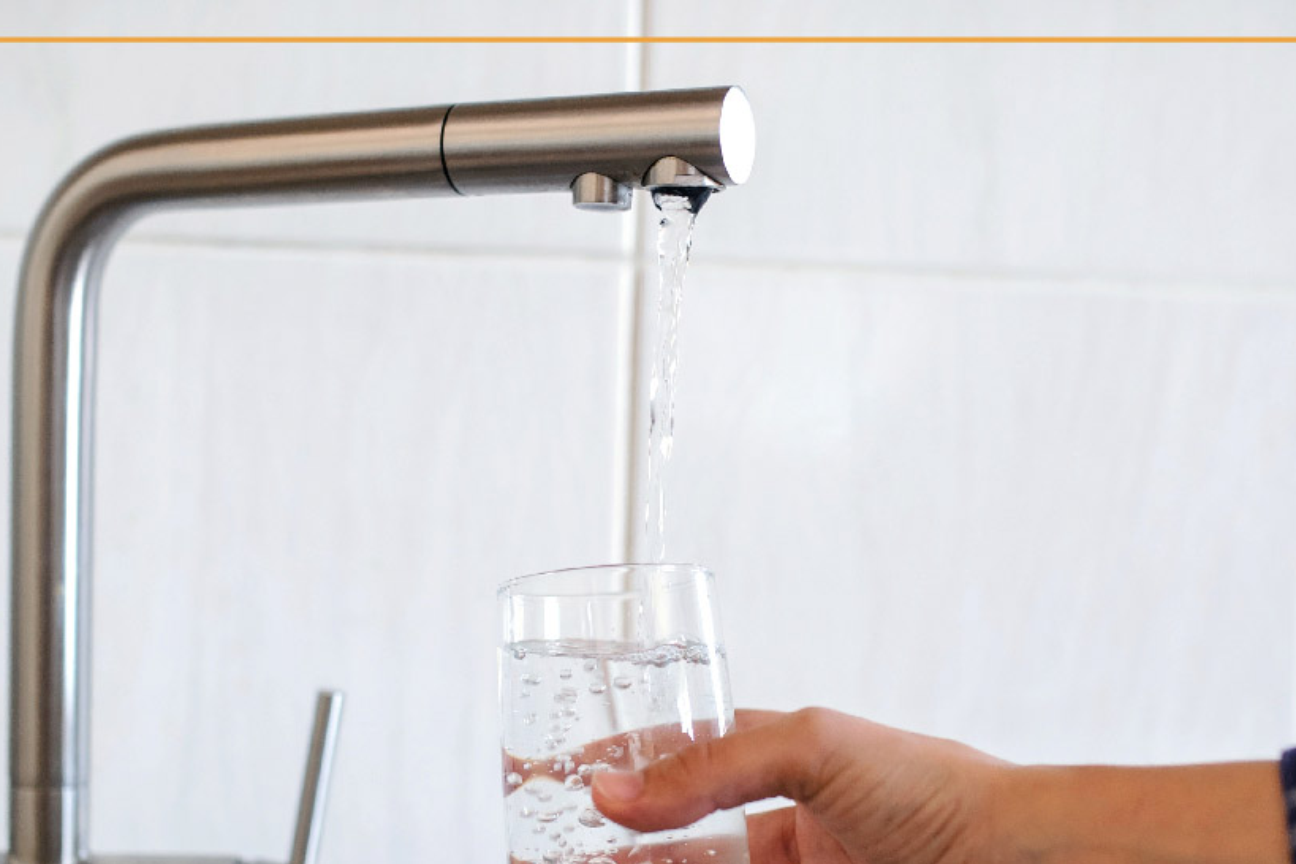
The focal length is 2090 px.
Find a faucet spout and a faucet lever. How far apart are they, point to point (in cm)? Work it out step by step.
Faucet spout: pixel (257, 178), depth ≈ 59.6 cm
Faucet lever: pixel (315, 784), depth ≈ 66.4 cm
Gap in the image plane ≈ 18.0 cm
Depth gap = 66.4 - 59.6 = 6.8 cm
Total distance = √(gap in the image plane² + depth gap²) = √(18.0² + 6.8²) = 19.2 cm
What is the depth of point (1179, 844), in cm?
57.8
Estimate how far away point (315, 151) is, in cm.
58.7
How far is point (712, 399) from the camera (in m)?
0.78
